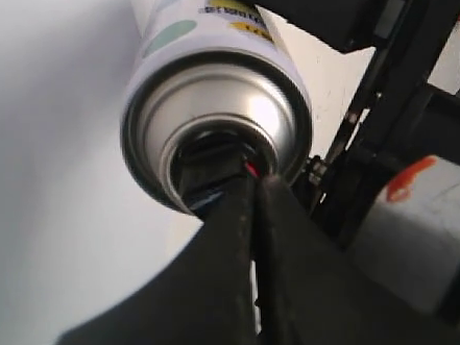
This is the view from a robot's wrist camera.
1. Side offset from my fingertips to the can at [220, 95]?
1.1cm left to line up with the can at [220, 95].
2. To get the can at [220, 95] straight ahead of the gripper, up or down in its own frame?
In the gripper's frame, the vertical direction toward the can at [220, 95] is up.
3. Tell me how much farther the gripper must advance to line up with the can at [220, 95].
It's 2.8cm.
